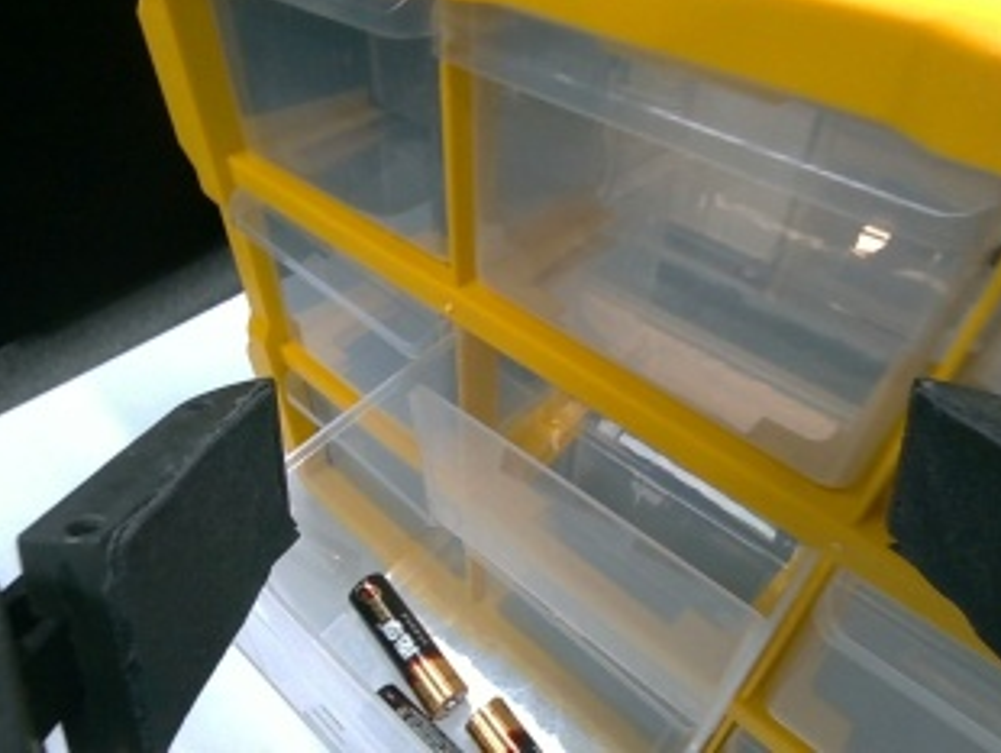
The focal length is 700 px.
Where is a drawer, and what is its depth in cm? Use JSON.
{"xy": [734, 234], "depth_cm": 14.0}
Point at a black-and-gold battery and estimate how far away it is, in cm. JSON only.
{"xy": [408, 647], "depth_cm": 20.9}
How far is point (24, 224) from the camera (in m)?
1.163
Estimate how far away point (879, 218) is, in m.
0.106
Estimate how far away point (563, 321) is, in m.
0.190
